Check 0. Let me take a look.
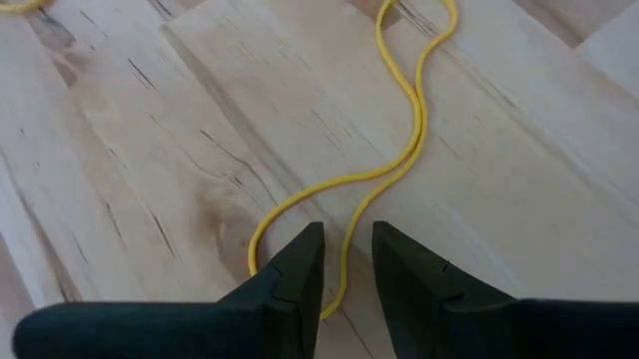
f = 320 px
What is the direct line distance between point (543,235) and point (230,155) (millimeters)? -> 111
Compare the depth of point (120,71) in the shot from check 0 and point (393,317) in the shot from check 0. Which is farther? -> point (120,71) in the shot from check 0
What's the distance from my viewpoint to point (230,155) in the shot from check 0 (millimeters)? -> 116
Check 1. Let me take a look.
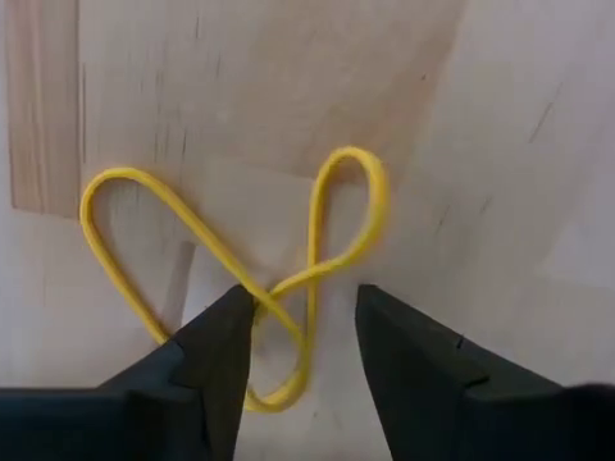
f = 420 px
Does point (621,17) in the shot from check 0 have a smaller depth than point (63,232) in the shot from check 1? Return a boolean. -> False
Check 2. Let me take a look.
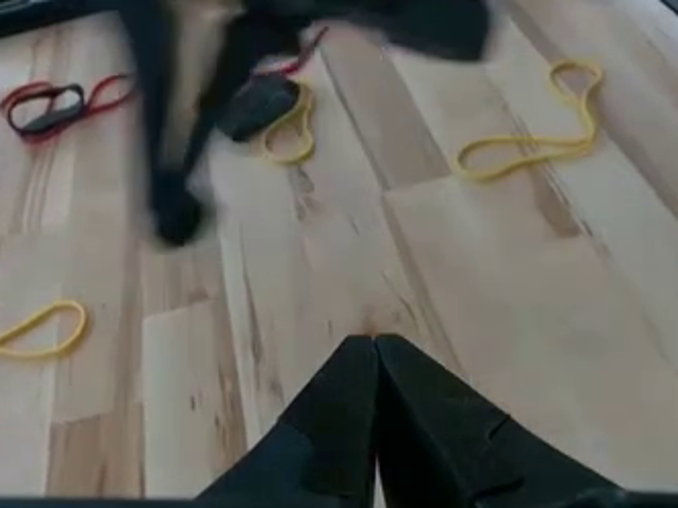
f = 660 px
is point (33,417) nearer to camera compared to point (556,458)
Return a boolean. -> False
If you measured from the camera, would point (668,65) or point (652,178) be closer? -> point (652,178)
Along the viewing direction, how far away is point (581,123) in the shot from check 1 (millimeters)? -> 100
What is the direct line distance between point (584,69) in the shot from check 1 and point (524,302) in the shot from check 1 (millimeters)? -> 61
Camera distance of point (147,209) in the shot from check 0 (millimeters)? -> 111
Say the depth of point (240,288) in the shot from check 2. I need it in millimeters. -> 332
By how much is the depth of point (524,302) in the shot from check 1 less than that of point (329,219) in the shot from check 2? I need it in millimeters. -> 233
